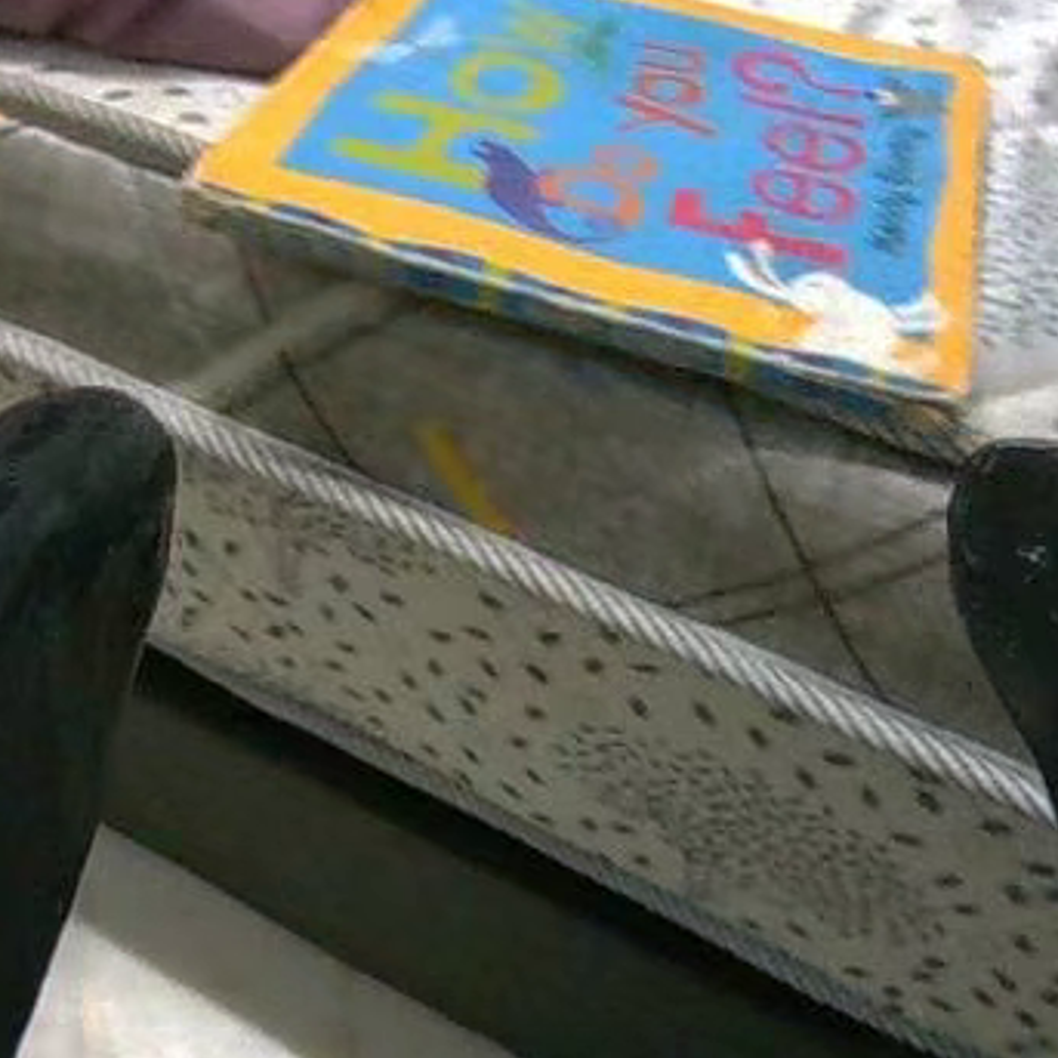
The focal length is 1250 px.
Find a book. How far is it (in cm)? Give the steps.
Location: (615, 158)
Endpoints: (299, 59), (980, 246)
Size in pixels = √((980 − 299)² + (246 − 59)²) = 706 px
Physical size ≈ 19.5 cm
Depth = focal length × physical size / size in pixels = 1250 × 19.5 / 706 = 34.5 cm
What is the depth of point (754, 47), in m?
0.392
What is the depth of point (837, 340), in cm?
28.7
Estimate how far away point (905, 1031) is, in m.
0.384
